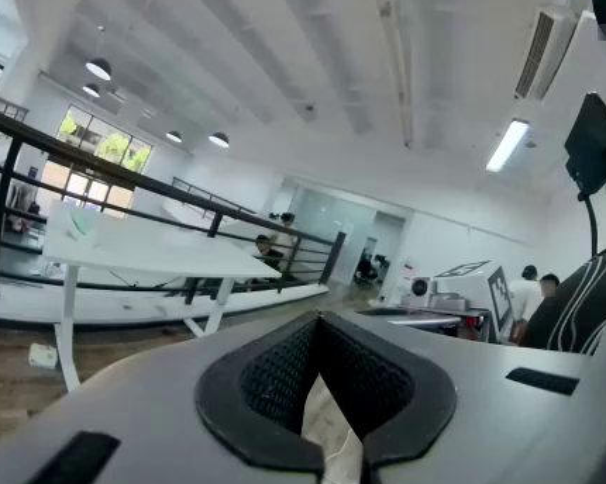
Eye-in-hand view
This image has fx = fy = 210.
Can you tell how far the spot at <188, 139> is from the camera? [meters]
6.15
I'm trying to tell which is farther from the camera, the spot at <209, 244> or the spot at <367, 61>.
spot at <367, 61>
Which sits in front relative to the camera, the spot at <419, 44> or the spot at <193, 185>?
spot at <419, 44>
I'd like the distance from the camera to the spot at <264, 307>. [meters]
2.70
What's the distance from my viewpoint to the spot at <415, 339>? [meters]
0.08
